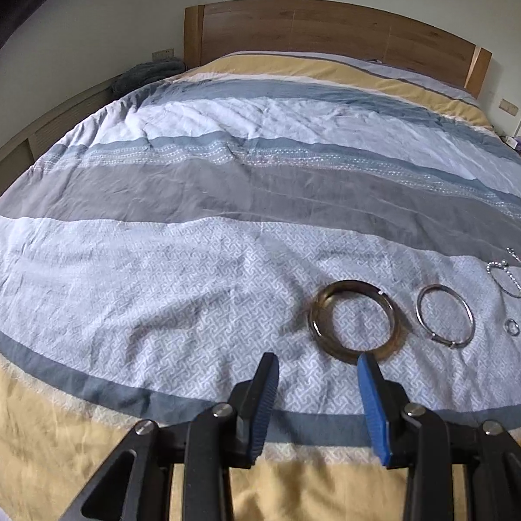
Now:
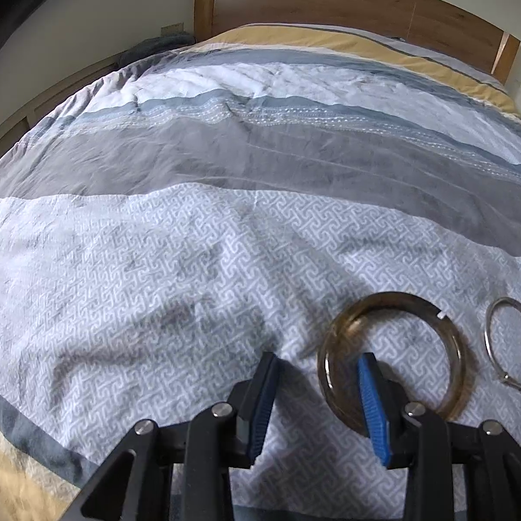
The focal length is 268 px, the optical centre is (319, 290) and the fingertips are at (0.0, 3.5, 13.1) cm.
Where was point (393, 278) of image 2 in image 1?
[350, 274]
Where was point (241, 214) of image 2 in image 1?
[254, 237]
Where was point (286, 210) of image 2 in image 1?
[282, 234]
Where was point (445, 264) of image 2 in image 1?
[386, 264]
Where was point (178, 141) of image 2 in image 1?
[195, 180]
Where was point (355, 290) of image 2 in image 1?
[326, 280]
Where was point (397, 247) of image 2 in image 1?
[353, 254]
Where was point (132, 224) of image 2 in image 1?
[179, 245]
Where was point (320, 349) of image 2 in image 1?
[309, 311]
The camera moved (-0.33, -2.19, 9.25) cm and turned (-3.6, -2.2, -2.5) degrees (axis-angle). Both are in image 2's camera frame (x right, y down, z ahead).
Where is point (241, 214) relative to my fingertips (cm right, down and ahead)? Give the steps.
Same point in image 1: (254, 237)
Lens distortion: small
Corrected for the turn = (254, 237) rotated by (3.6, 2.2, 2.5) degrees = (267, 217)
Disparity in x = 267 - 241 = 26 px
Pixels from centre = 267 - 319 = -52 px
Depth = (focal length * move right - pixels from centre * move ahead) / disparity = (268 * (-0.33) - (-52) * 9.25) / 26 = (-88.44 - (-481)) / 26 = 392.56 / 26 = 15.1 cm
Right of the camera ≈ -4.6 cm
Down from the camera ≈ -4.5 cm
Offset = (right, down, depth) - fingertips = (-4.6, -4.5, 15.1) - (0.0, 3.5, 13.1) = (-4.6, -8.0, 2.0) cm
Between the fingers? no
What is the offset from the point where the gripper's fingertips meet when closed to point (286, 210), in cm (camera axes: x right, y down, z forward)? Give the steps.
Same point in image 1: (282, 234)
Lens distortion: small
Corrected for the turn = (282, 234) rotated by (3.6, 2.2, 2.5) degrees = (295, 215)
Disparity in x = 295 - 286 = 9 px, too small to triangulate
Estimated depth ≈ 16.1 cm
Right of the camera ≈ -2.0 cm
Down from the camera ≈ -5.0 cm
Offset = (right, down, depth) - fingertips = (-2.0, -5.0, 16.1) - (0.0, 3.5, 13.1) = (-2.0, -8.5, 3.0) cm
Between the fingers? no
